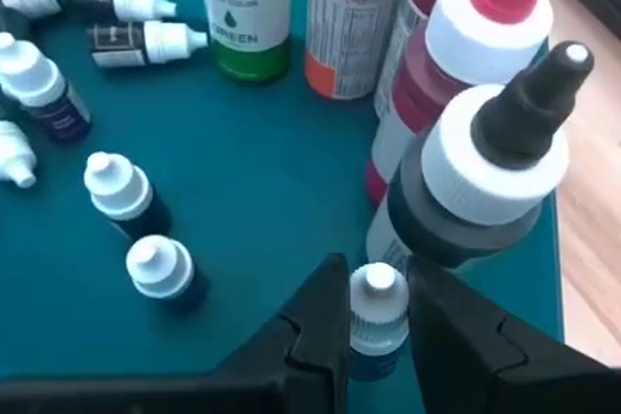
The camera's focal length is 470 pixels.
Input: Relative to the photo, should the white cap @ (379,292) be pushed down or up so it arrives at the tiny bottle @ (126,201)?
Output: Up
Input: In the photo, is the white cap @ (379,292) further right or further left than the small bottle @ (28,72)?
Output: Right
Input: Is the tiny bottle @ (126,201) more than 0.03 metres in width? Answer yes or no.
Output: No
